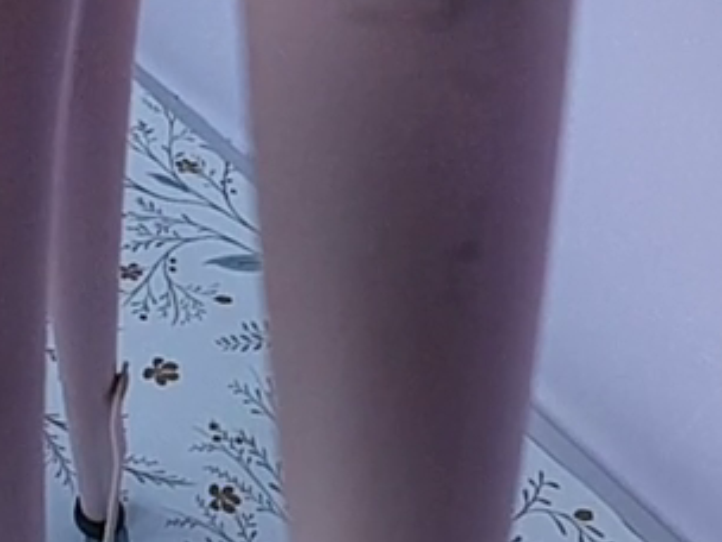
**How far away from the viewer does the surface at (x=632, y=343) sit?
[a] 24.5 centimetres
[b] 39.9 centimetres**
[b]

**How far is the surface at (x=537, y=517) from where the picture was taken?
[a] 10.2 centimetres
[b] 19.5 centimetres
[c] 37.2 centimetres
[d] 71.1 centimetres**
[c]

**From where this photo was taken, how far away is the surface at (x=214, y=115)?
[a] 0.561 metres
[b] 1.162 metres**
[a]

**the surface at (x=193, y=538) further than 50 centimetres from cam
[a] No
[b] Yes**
[a]

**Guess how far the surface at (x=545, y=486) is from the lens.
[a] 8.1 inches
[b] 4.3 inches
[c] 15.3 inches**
[c]

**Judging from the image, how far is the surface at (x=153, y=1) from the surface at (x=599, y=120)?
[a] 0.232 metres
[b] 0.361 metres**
[b]

